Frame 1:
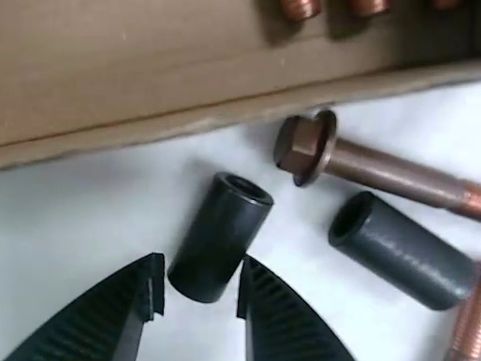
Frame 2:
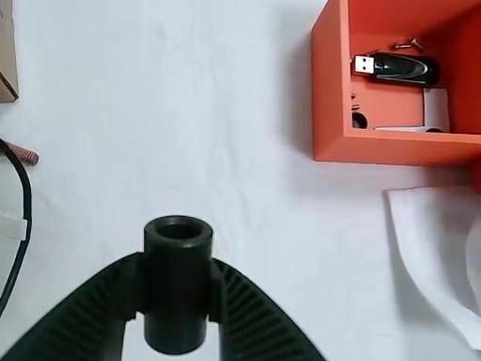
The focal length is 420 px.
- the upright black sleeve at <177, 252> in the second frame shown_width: 0.021 meters
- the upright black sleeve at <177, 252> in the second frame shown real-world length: 0.046 meters
